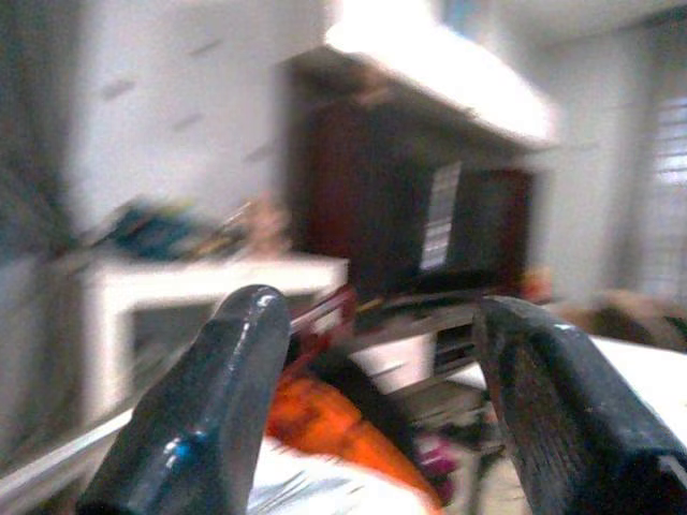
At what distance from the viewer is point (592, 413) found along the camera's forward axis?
6.1cm

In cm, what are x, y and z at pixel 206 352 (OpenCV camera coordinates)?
(-2.2, 1.5, 7.0)

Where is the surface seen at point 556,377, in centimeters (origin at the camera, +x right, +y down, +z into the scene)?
(3.3, 1.8, 6.7)

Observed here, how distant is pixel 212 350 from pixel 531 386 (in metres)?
0.054

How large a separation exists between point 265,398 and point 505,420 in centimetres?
4.6

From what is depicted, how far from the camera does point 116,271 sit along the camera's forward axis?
2.962 feet

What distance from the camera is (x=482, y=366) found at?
9.7cm

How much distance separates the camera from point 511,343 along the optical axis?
0.267ft

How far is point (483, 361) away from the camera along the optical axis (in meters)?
0.097

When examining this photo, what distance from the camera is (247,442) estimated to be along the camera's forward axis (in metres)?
0.070

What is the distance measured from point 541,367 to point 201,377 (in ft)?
0.177

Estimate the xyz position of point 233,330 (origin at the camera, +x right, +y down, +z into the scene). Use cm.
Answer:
(-1.9, 1.2, 7.6)

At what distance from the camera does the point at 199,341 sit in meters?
0.074

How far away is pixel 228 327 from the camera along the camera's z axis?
77 mm

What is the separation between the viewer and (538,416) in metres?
0.071
